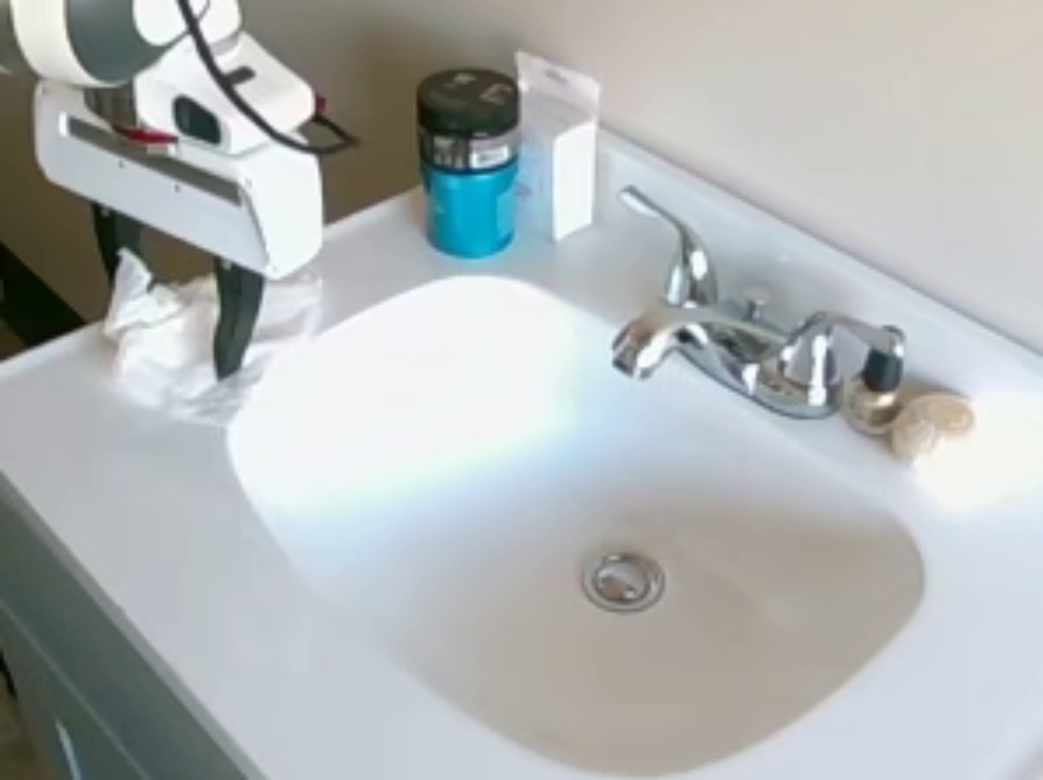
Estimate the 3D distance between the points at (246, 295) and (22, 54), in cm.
22.2
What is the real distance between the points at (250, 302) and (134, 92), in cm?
14.9
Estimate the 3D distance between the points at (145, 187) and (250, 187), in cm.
9.6
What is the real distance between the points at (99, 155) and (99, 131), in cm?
1.5
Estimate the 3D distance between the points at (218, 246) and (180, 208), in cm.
3.2
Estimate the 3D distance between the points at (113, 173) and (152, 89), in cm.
10.1
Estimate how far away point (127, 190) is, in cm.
79.7
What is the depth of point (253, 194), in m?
0.728
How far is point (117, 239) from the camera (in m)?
0.835
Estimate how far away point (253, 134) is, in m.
0.715
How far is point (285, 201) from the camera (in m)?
0.740
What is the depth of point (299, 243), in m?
0.758
